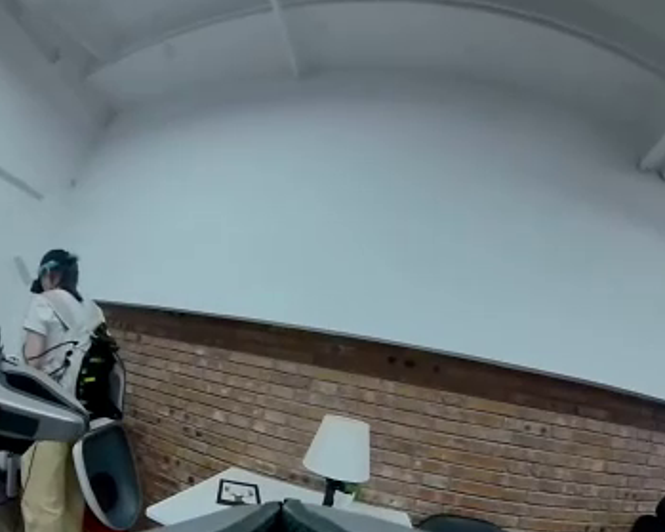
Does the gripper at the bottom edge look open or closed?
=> It looks closed
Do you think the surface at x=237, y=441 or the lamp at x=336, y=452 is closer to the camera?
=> The lamp at x=336, y=452
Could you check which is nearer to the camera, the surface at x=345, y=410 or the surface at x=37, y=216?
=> The surface at x=345, y=410
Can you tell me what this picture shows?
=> A wide-angle view of a room with a white upper wall above a brick lower wall, a white table holding a lamp and a small framed item, and a person wearing a backpack-like device standing at the left.
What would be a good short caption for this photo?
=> Lamp on a table by a brick wall
